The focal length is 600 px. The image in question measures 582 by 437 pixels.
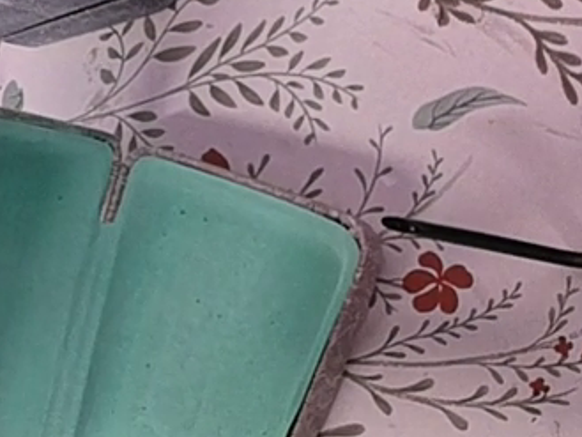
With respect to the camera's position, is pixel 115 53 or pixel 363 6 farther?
pixel 115 53

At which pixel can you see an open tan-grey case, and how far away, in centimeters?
(107, 404), 15.1 centimeters

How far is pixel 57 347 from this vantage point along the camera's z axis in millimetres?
146

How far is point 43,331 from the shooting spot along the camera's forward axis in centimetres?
14.0

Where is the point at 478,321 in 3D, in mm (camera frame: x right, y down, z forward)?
(41, 22, 125)

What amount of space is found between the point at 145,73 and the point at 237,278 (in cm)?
6.7

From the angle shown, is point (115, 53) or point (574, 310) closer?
point (574, 310)

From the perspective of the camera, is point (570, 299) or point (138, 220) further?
point (138, 220)

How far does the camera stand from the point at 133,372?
0.488 ft

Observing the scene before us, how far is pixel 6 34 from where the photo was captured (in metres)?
0.164

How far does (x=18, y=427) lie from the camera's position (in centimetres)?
14.2

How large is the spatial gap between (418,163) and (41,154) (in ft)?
0.266

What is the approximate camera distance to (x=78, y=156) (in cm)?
12.8

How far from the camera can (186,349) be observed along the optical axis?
14.4 centimetres

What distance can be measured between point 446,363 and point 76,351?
0.094 metres

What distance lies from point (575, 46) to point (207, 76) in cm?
9.1

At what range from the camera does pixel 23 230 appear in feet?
0.402

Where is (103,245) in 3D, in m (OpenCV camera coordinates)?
(-0.047, 0.006, 0.145)
